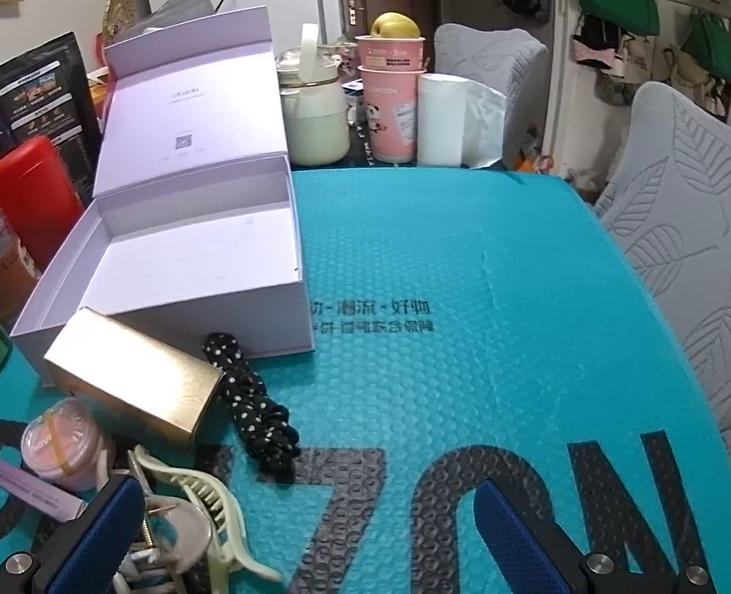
The camera is separated from point [107, 349] by 0.190 m.
The distance of point [328, 192] from point [493, 49] is about 0.576 m.
Point [119, 124] sits 0.398 m from the camera.
